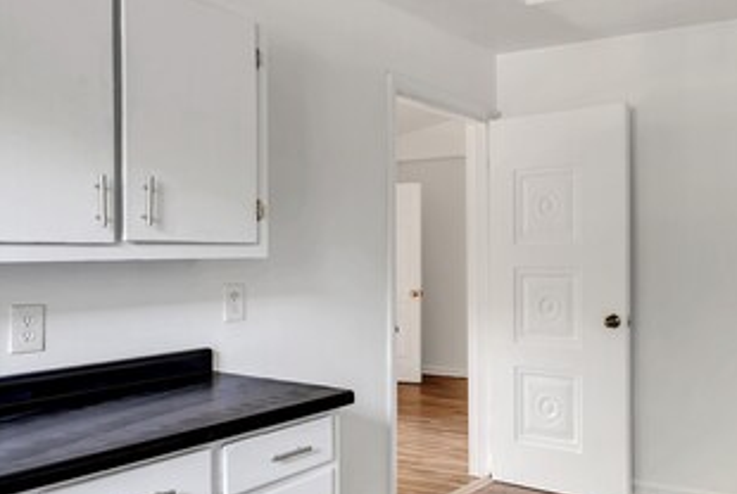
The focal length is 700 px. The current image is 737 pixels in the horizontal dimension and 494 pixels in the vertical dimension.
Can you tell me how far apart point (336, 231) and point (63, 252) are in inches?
47.2

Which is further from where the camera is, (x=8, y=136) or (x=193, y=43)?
(x=193, y=43)

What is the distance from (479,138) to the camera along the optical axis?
3910 mm

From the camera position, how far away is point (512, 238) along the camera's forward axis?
12.1 ft

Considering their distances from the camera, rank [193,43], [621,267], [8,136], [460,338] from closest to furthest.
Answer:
[8,136]
[193,43]
[621,267]
[460,338]

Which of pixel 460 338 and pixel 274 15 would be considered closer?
pixel 274 15

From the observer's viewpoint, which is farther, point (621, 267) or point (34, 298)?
point (621, 267)

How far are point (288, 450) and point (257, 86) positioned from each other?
1.11 metres

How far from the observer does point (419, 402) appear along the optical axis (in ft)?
19.4

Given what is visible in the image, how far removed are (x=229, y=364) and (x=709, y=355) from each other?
7.16ft

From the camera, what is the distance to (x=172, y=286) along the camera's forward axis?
2.42 m

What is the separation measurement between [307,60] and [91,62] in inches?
41.1

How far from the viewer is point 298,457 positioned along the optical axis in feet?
6.67

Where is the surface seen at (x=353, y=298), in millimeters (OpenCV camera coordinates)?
(-41, 211, 3018)

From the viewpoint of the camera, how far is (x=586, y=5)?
3069mm

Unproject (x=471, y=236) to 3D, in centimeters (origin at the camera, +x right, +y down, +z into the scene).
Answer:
(59, -6, 390)

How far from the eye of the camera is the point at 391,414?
3173 millimetres

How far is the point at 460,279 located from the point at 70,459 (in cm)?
555

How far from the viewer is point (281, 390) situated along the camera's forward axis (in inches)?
86.5

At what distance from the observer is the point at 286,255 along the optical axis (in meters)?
2.77

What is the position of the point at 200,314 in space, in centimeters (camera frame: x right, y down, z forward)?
(-52, 22, 249)

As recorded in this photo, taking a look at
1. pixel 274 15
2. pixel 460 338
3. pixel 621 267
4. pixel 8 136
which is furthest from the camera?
pixel 460 338

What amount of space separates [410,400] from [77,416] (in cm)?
429
